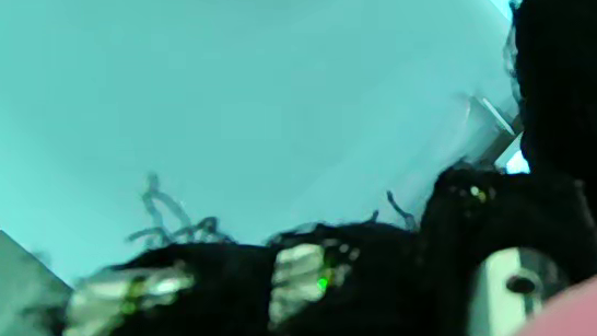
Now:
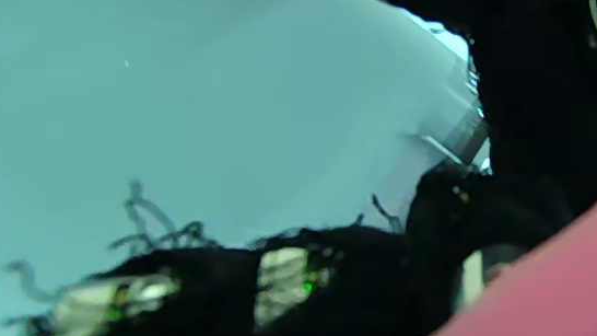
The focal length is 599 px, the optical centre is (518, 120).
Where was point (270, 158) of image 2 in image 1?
[332, 92]
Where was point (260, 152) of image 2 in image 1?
[323, 85]
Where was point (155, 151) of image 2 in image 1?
[226, 65]
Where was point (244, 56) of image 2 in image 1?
out of view
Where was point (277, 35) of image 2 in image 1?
out of view
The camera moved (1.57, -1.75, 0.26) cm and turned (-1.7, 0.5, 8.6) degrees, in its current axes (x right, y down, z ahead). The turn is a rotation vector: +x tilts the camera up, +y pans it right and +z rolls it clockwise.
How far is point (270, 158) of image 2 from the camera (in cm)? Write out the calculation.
Match in image 1: (332, 92)
Lens distortion: small
Corrected for the turn = (332, 92) rotated by (1.7, -0.5, -8.6) degrees = (323, 103)
Shift in y = 103 - 158 = -55 px
Pixels from centre = 103 - 120 = -17 px
Depth = (focal length * move down - pixels from centre * move ahead) / shift = (599 * (-1.75) - (-17) * 0.26) / (-55) = (-1048.25 - (-4.42)) / (-55) = -1043.83 / (-55) = 19.0 cm
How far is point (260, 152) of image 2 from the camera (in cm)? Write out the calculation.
Match in image 1: (323, 85)
Lens distortion: small
Corrected for the turn = (323, 85) rotated by (1.7, -0.5, -8.6) degrees = (313, 97)
Shift in y = 97 - 152 = -55 px
Pixels from centre = 97 - 120 = -23 px
Depth = (focal length * move down - pixels from centre * move ahead) / shift = (599 * (-1.75) - (-23) * 0.26) / (-55) = (-1048.25 - (-5.98)) / (-55) = -1042.27 / (-55) = 19.0 cm
